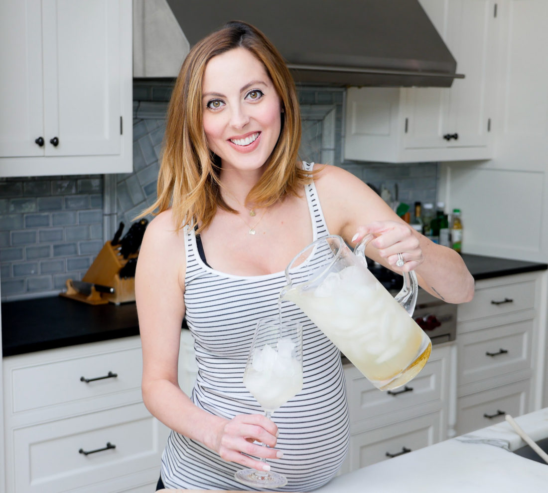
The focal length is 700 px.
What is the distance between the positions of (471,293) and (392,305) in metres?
0.41

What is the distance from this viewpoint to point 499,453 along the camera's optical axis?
128 cm

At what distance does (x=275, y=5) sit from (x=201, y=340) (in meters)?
1.54

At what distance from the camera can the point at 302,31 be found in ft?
8.20

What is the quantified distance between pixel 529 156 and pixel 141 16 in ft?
6.51

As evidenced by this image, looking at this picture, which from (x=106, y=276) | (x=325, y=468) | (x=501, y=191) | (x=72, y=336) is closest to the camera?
(x=325, y=468)

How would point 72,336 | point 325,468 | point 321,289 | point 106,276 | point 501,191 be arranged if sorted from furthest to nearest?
point 501,191
point 106,276
point 72,336
point 325,468
point 321,289

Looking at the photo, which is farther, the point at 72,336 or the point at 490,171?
the point at 490,171

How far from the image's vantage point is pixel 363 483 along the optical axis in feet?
3.81

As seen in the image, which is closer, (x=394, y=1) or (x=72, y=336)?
(x=72, y=336)

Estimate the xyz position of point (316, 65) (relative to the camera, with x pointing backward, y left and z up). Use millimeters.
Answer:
(-2463, -149, 631)

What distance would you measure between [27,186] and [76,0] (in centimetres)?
70

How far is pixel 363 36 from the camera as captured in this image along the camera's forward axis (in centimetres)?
268

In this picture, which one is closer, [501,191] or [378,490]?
[378,490]

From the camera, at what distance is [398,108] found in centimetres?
311

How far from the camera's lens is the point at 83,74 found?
229cm

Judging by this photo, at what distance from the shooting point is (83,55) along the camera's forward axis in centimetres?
228

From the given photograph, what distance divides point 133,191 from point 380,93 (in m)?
1.21

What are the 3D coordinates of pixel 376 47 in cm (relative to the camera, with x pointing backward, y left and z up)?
(-269, -39, 76)

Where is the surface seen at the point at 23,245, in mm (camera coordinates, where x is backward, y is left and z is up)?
(-2594, 922, 3)

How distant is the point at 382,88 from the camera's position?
10.4ft

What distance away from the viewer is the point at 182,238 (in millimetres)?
1363

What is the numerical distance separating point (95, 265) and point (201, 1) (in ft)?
3.35
